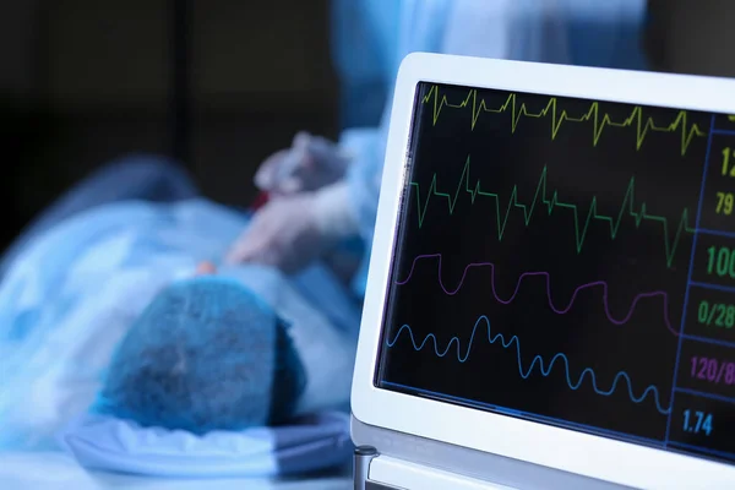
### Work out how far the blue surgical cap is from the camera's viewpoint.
The z-distance from the camera to the blue surgical cap is 1.23 metres.

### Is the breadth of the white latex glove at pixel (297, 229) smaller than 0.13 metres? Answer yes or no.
yes

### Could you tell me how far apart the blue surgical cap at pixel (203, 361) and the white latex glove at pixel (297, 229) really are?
Measured point to point, the blue surgical cap at pixel (203, 361) and the white latex glove at pixel (297, 229) are 0.28 metres apart.

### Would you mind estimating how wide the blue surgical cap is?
The real-world width of the blue surgical cap is close to 0.18 metres.

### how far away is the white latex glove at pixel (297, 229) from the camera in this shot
The camera sees the white latex glove at pixel (297, 229) at a depth of 1.47 metres.

